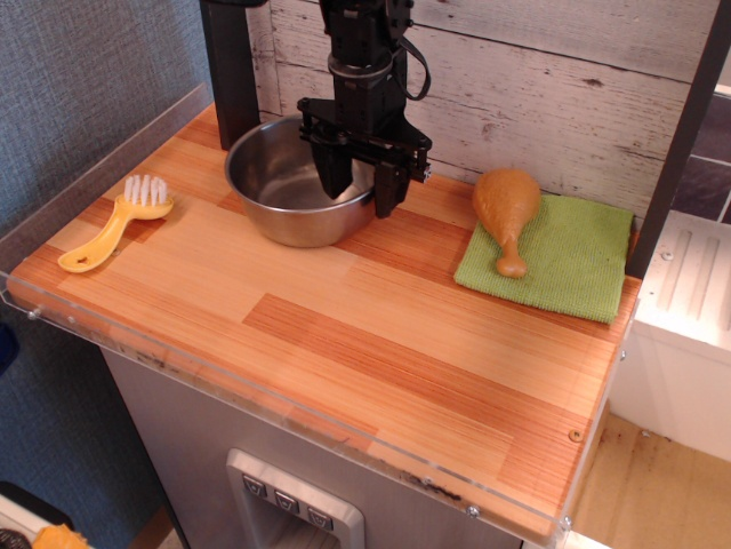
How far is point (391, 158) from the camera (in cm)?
45.3
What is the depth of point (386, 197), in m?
0.469
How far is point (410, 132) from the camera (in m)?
0.448
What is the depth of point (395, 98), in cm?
45.4
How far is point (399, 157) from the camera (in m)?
0.450
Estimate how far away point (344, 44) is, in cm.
40.8
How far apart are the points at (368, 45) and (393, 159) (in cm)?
7.8
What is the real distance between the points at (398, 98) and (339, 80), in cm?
5.4
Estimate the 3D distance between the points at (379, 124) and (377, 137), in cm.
1.1
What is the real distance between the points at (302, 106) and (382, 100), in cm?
6.2
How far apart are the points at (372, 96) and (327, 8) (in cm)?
5.7
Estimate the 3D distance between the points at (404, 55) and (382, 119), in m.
0.042
